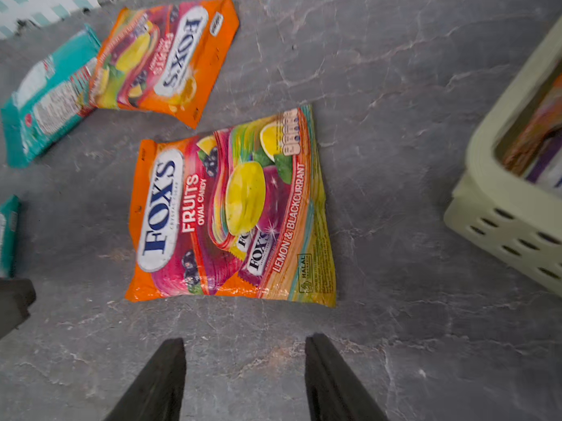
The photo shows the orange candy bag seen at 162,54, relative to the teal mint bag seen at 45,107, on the right.
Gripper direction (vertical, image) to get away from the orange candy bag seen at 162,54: down.
